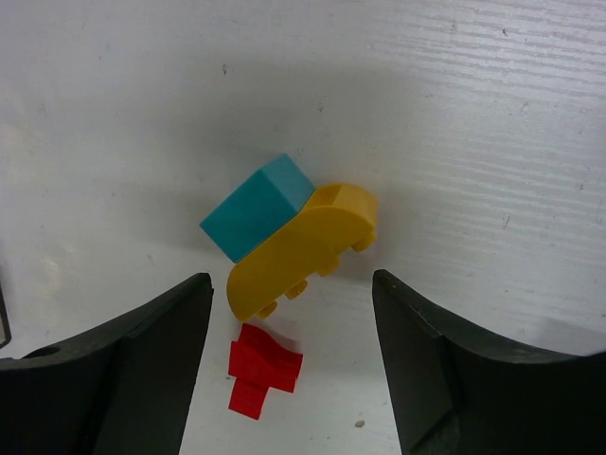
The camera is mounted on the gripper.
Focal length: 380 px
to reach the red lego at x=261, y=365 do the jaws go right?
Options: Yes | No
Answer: No
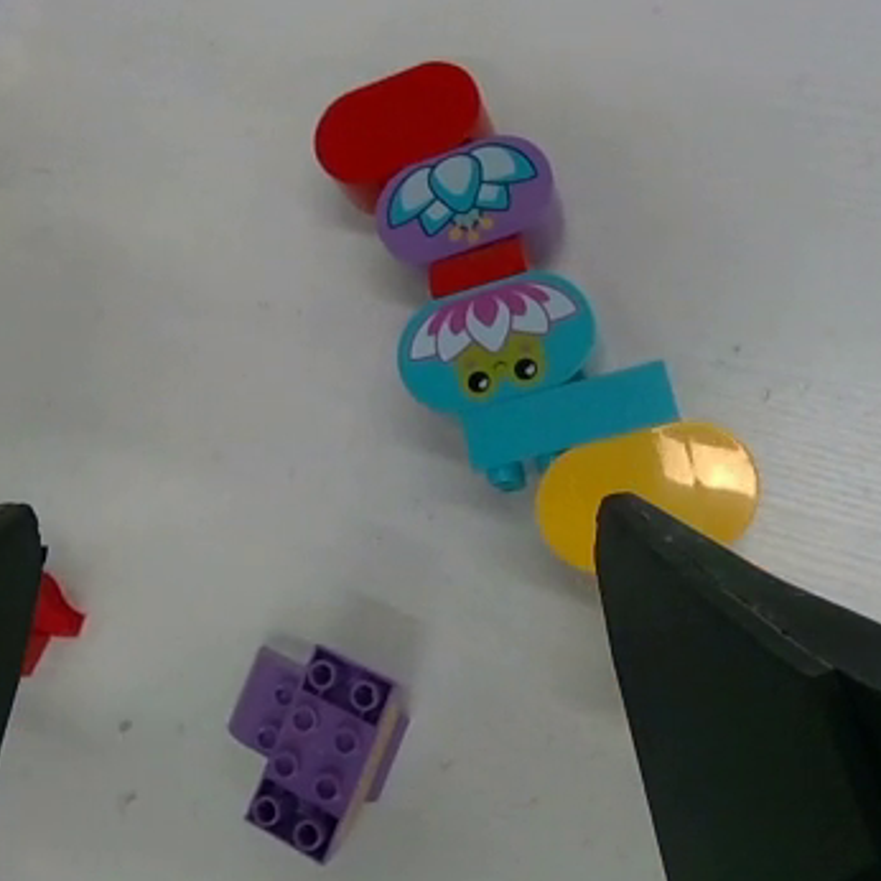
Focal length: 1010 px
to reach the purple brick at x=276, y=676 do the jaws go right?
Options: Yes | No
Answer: No
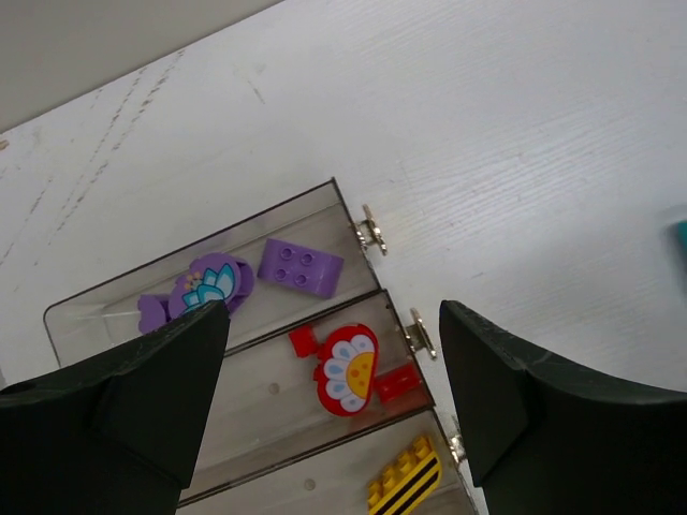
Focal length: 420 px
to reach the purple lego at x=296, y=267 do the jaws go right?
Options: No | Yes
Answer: No
